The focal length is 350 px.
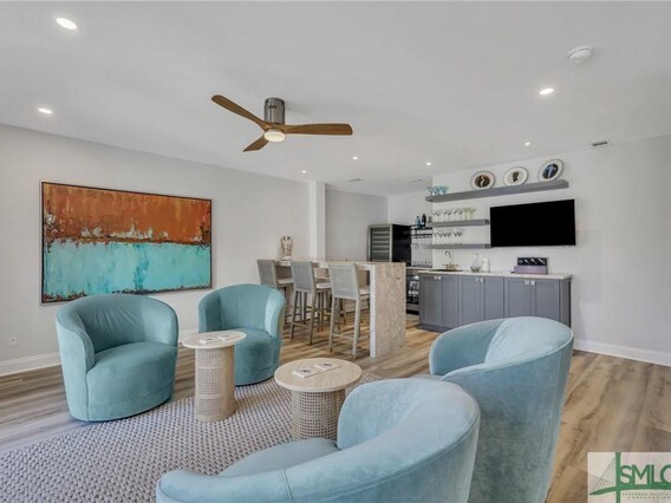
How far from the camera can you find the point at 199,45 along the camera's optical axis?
2.21 m

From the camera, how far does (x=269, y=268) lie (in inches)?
211

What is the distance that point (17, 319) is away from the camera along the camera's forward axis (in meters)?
3.62

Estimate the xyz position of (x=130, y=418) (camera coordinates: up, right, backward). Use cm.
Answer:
(-125, -154, -262)

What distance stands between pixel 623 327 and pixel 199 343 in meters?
4.72

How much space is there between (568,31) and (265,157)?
359 cm

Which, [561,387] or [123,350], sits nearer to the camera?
[561,387]

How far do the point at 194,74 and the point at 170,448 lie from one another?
8.46 ft

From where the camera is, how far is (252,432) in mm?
2443

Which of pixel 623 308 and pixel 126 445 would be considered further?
pixel 623 308

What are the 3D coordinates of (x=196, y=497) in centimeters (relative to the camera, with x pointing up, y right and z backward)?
(-55, -31, -79)

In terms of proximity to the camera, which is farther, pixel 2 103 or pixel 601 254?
pixel 601 254

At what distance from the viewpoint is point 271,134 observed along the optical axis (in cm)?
290

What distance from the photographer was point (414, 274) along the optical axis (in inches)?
288

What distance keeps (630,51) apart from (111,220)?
16.6 feet

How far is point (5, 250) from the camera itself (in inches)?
140

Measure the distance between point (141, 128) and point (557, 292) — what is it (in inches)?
200

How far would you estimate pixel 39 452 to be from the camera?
217 centimetres

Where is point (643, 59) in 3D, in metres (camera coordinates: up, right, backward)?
(1.29, 2.06, -2.39)

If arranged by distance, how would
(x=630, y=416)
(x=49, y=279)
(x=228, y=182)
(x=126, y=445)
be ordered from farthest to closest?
1. (x=228, y=182)
2. (x=49, y=279)
3. (x=630, y=416)
4. (x=126, y=445)

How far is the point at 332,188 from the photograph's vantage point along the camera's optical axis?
7223 mm

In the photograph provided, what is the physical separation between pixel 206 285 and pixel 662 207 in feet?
18.8

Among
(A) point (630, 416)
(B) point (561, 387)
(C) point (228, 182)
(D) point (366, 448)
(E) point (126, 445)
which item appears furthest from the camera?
(C) point (228, 182)
